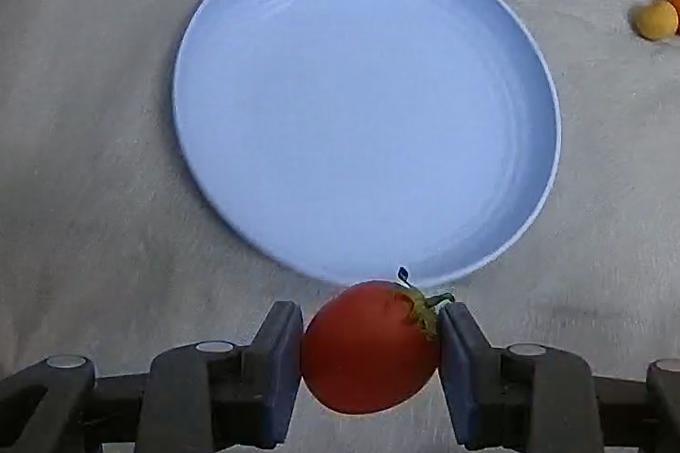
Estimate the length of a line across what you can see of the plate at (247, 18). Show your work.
Actual span ≈ 19.6 cm
Edge pixels: (171, 107), (560, 115)
Apparent span = √((560 - 171)² + (115 - 107)²) = 389 px
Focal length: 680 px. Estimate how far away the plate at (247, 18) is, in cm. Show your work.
Depth = focal length × actual span / apparent span = 680 × 19.6 / 389 = 34.3 cm
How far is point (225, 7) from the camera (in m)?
0.335
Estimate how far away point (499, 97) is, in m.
0.363
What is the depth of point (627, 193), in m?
0.367
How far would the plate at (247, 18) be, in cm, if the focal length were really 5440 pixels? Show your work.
Depth = focal length × actual span / apparent span = 5440 × 19.6 / 389 = 274.1 cm
